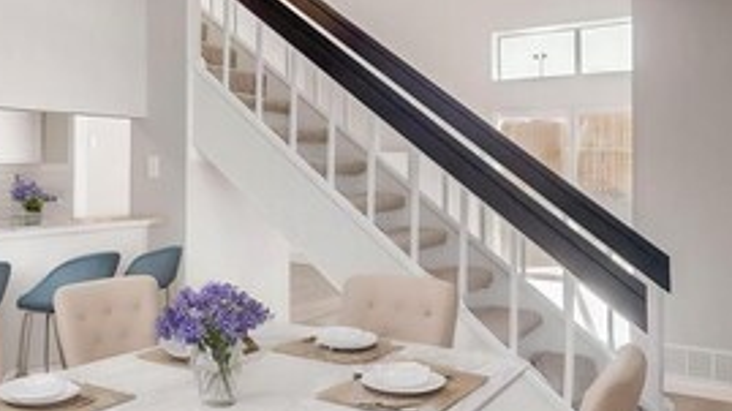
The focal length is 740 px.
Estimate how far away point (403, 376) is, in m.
1.91
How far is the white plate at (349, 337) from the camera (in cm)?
230.5
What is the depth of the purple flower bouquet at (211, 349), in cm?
177.7
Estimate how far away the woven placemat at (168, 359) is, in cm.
224.2
